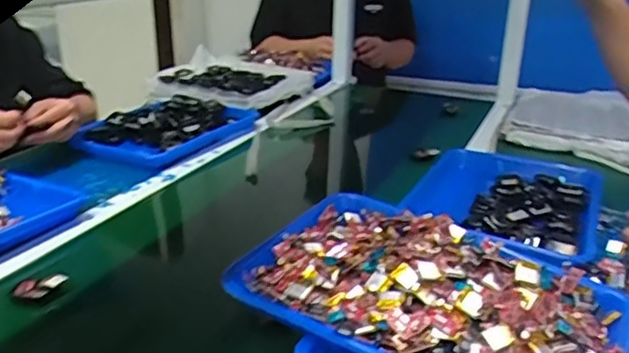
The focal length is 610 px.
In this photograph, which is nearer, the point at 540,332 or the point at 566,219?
the point at 540,332

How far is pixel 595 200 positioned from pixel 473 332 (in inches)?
19.95

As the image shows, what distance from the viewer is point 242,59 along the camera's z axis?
1.593 meters

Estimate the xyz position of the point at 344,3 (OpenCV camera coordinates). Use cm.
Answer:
(7.6, -43.2, 153.7)

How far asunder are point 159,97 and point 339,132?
0.483 m

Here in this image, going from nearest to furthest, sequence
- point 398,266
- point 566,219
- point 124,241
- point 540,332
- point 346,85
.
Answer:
point 540,332 < point 398,266 < point 566,219 < point 346,85 < point 124,241

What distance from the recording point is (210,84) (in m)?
1.404

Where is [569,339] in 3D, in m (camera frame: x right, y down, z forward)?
(0.206, 0.132, 0.497)

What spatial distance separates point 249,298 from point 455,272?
7.09 inches

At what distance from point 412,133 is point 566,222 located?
586 mm

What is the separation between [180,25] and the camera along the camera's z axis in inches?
86.03

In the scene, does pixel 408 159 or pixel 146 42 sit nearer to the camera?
pixel 408 159

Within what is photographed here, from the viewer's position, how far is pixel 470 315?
504mm

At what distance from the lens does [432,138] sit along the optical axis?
4.432ft

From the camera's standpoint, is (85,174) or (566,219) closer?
(566,219)

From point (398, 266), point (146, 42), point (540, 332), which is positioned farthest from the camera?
point (146, 42)

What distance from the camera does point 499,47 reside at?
153.1cm

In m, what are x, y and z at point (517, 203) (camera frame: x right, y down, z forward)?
(0.293, 0.039, 0.886)

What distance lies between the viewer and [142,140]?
114.9cm

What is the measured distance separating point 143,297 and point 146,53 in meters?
0.967

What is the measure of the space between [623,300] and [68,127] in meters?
0.849

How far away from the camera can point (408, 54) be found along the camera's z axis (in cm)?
202.5

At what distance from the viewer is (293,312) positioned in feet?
1.652
